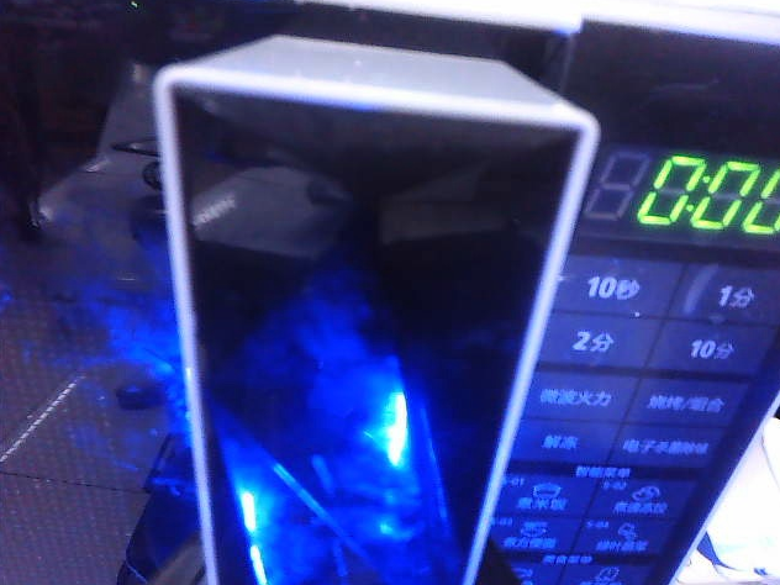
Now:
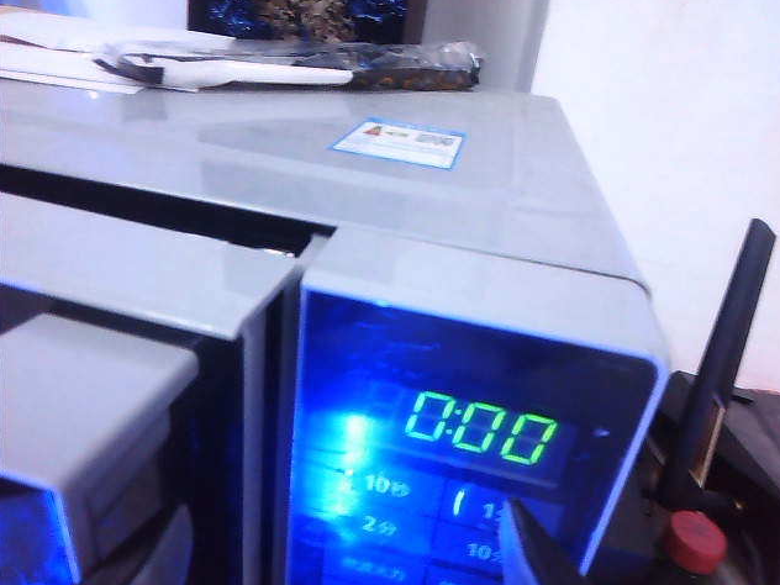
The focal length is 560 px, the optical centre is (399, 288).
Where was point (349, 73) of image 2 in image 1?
out of view
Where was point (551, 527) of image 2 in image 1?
out of view
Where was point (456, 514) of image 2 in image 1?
[688, 307]
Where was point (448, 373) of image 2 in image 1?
[713, 124]
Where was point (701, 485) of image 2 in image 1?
hidden
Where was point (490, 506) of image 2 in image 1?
[727, 289]
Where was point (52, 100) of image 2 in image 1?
out of view
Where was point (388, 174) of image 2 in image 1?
out of view
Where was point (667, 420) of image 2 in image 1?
hidden
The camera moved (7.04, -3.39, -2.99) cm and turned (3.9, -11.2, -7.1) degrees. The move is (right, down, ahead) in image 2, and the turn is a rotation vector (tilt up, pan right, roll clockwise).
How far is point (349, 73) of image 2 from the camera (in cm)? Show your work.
In image 1: out of view, so can't triangulate
Depth ≈ 29.8 cm
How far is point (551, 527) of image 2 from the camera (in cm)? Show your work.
In image 1: out of view, so can't triangulate
Depth ≈ 13.7 cm
